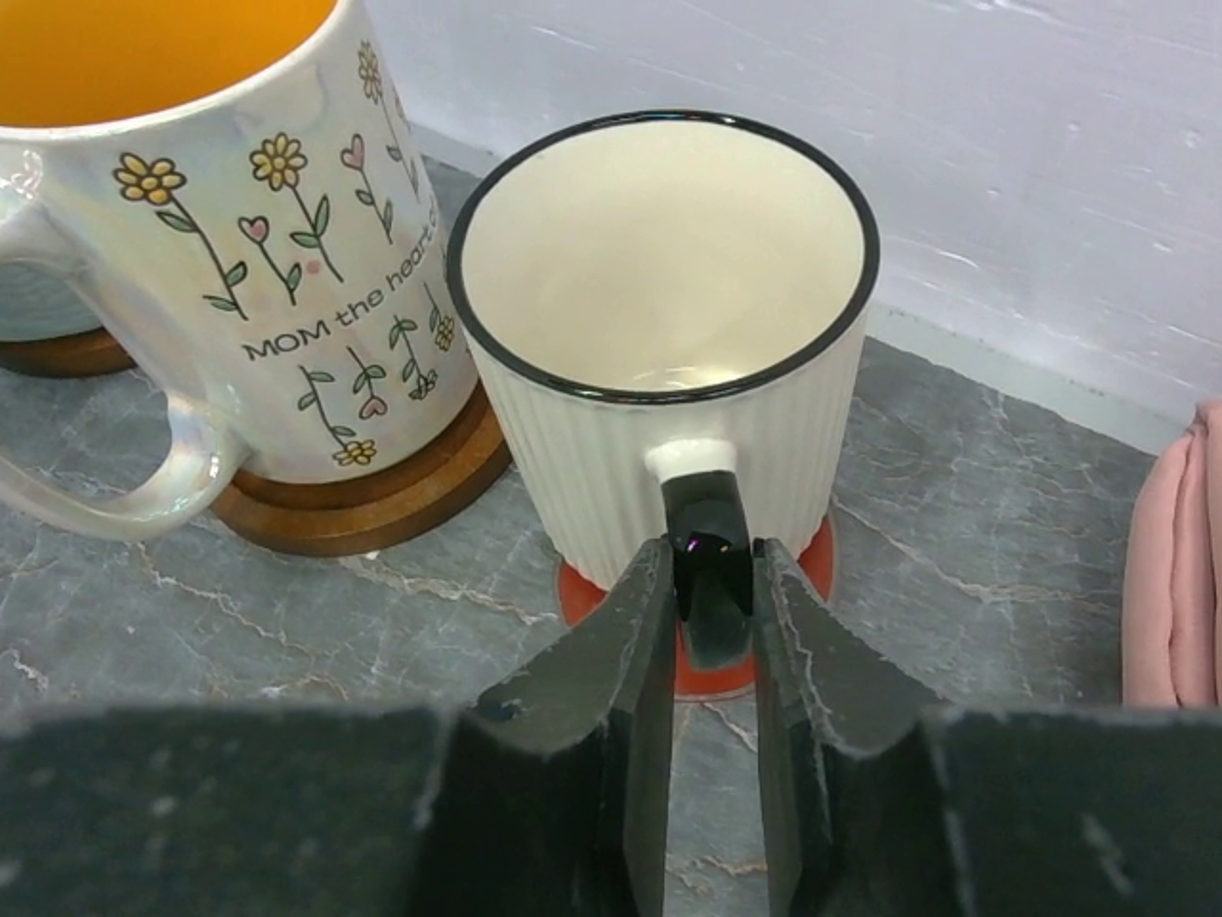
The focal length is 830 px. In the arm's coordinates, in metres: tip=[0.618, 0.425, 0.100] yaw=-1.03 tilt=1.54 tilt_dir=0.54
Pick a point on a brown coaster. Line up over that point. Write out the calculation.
Brown coaster: pixel (354, 516)
Spot straight below the gripper: (714, 553)
Gap right in the image: about -0.103 m
Gap up in the image: about 0.052 m
Image right, in the arm's axes = (cos(yaw), sin(yaw)) = (cos(-1.03), sin(-1.03)) = (0.515, -0.857)
Image up, in the arm's axes = (-sin(yaw), cos(yaw)) = (0.857, 0.515)
Move = gap right * image right + gap up * image up = -0.103 * (0.515, -0.857) + 0.052 * (0.857, 0.515) = (-0.008, 0.115) m
Goal = tip + move = (0.618, 0.425) + (-0.008, 0.115) = (0.610, 0.540) m
Distance to move = sqrt((-0.008)^2 + 0.115^2) = 0.115 m
Already lined up (within 0.02 m)? 0.115 >= 0.02, so no
